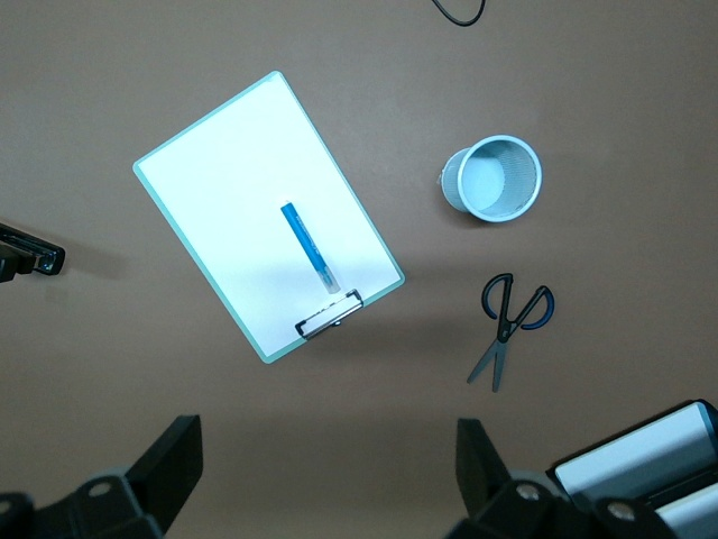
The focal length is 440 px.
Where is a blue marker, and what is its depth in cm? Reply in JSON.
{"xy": [297, 227], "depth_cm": 54.5}
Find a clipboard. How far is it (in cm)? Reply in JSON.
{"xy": [220, 180], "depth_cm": 54.7}
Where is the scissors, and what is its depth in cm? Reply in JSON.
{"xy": [507, 326], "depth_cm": 58.0}
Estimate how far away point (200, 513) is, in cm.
62.1
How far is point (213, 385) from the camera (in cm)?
59.1
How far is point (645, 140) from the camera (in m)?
0.547
